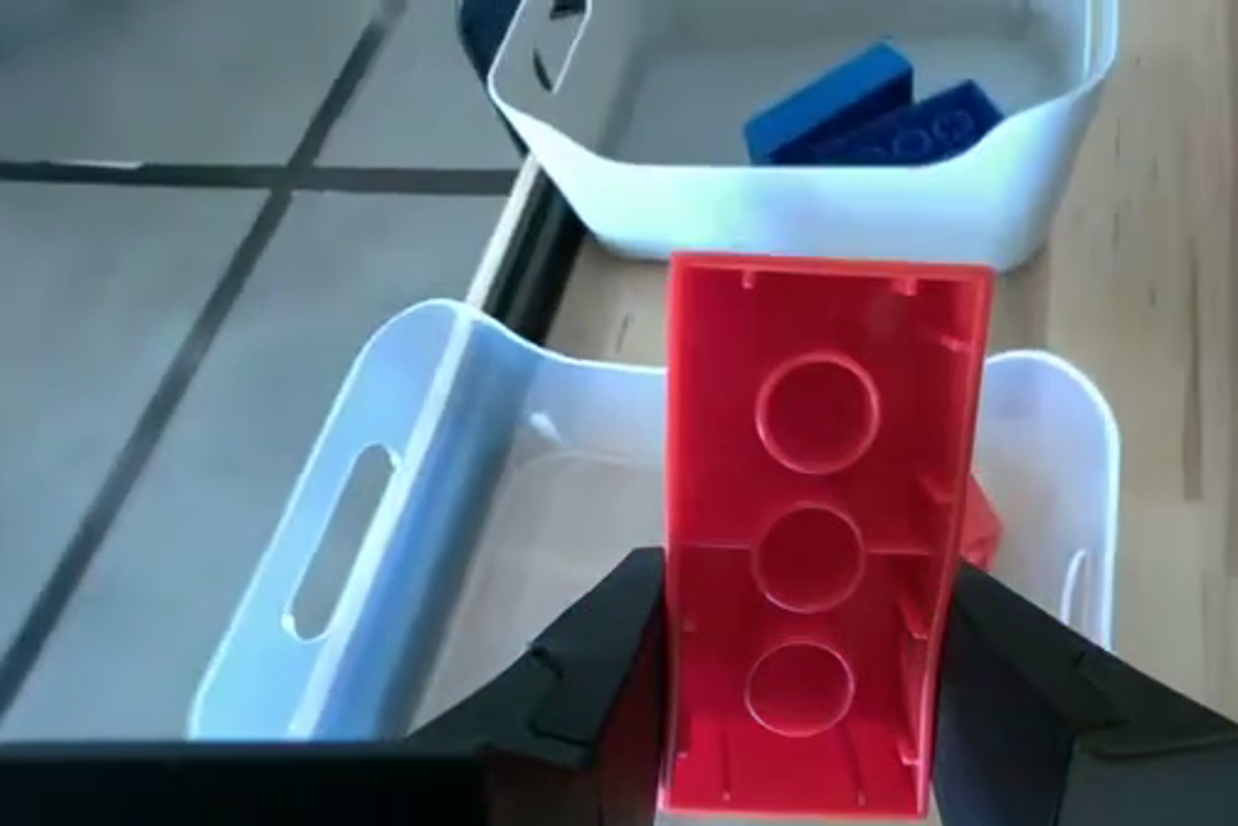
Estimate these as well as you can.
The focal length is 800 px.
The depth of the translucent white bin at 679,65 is 34.7 centimetres.
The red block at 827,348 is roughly 3.1 centimetres across.
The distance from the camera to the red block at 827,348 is 8.3 centimetres.
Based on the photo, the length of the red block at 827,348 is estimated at 6.2 centimetres.
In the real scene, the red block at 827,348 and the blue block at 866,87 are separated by 23.3 centimetres, point to point.
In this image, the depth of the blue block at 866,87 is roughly 28.0 centimetres.
